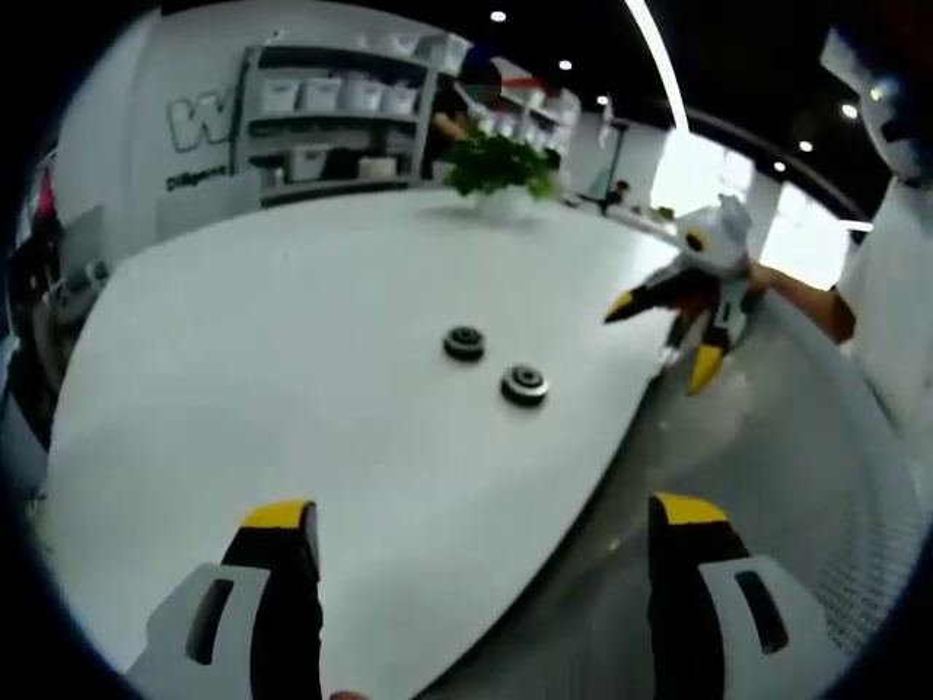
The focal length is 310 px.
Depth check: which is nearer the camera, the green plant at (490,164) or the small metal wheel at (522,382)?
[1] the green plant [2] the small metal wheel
2
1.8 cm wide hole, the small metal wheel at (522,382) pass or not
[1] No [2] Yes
1
